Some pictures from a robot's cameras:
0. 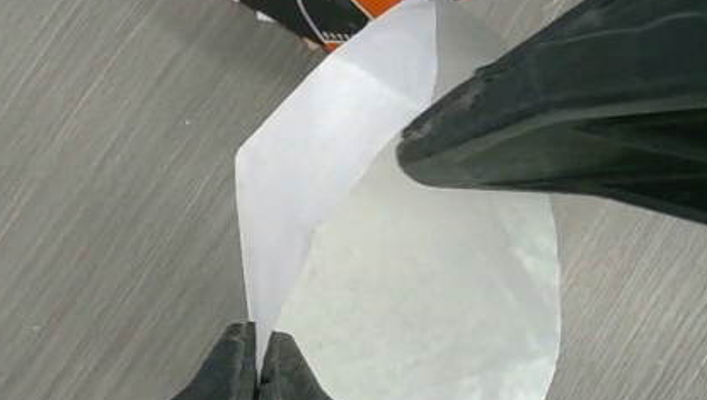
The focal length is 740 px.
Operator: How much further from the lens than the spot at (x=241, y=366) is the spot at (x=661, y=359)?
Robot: Roughly 303 millimetres farther from the camera.
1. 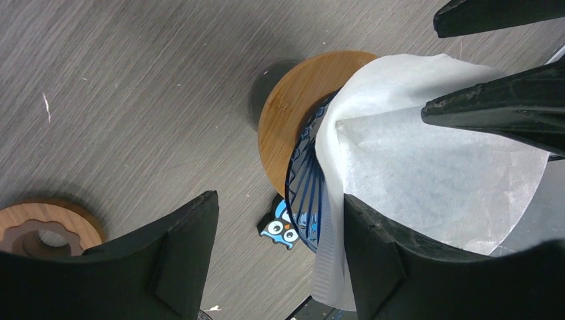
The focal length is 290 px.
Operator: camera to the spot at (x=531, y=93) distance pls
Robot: Roughly 81 millimetres from the viewpoint.
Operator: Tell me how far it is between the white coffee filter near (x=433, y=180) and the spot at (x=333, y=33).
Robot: Close to 199 millimetres.
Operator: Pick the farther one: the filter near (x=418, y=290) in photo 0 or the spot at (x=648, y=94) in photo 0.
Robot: I think the filter near (x=418, y=290) in photo 0.
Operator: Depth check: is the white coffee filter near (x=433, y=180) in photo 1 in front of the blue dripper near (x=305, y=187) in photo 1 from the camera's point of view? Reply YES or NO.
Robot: NO.
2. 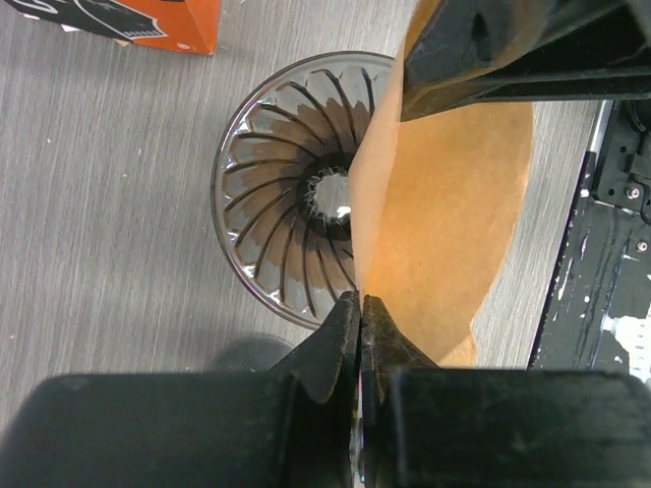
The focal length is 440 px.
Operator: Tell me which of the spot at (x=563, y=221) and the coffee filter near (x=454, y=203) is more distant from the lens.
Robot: The spot at (x=563, y=221), I'd say.
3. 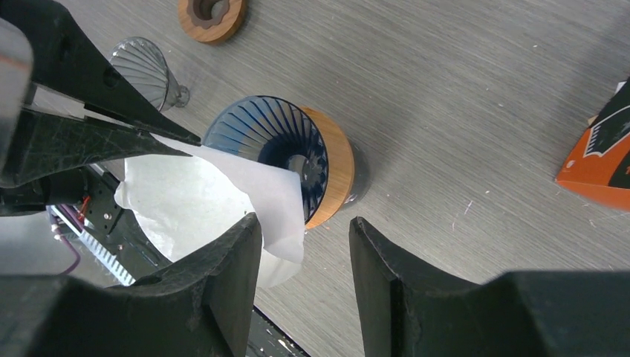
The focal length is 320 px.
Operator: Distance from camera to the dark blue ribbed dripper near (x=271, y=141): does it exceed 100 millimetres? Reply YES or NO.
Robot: YES.
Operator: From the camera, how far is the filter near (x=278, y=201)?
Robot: The filter near (x=278, y=201) sits about 174 millimetres away.
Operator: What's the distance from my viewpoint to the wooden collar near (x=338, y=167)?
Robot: It's about 246 millimetres away.
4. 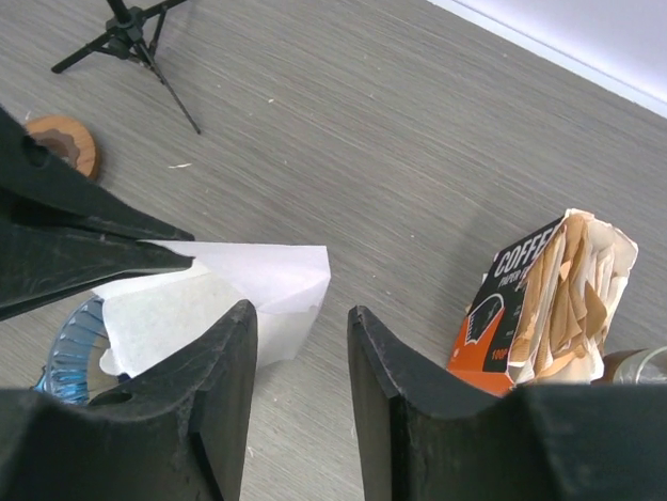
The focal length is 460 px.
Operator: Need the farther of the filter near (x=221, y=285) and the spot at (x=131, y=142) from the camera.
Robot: I'd go with the spot at (x=131, y=142).
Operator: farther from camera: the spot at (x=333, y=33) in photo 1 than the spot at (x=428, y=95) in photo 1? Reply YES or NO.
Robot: YES.
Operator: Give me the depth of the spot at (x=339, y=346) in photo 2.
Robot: Approximately 94 millimetres.
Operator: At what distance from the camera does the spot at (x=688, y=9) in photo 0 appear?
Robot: Roughly 67 millimetres from the viewpoint.
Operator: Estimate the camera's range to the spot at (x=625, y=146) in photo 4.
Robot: The spot at (x=625, y=146) in photo 4 sits about 515 millimetres away.
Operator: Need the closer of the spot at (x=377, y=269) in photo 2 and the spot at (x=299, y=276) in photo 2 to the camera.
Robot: The spot at (x=377, y=269) in photo 2 sits closer.
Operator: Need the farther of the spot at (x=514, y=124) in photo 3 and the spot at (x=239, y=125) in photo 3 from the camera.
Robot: The farther one is the spot at (x=514, y=124) in photo 3.
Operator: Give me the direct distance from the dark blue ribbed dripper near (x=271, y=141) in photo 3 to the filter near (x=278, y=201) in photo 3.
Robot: Best guess: 96 millimetres.
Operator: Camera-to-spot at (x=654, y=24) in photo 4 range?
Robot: Its depth is about 475 millimetres.
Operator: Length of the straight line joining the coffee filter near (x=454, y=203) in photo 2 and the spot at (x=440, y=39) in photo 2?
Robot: Looks like 74 millimetres.
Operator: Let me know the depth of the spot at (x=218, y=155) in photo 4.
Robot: I'd say 494 millimetres.
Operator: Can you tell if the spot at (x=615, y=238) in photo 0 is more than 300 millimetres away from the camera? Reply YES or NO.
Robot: YES.
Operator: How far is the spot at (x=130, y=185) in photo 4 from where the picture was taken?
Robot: Around 481 millimetres.
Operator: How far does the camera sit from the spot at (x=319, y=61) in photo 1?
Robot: 152 millimetres, roughly.
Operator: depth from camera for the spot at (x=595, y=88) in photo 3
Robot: 306 millimetres, roughly.
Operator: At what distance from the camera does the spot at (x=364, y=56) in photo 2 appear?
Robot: The camera is 167 millimetres from the spot at (x=364, y=56) in photo 2.
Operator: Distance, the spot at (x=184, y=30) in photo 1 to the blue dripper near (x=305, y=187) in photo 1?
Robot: Straight line: 208 millimetres.
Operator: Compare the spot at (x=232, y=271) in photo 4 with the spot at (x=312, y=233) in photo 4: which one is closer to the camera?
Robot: The spot at (x=232, y=271) in photo 4, by the look of it.
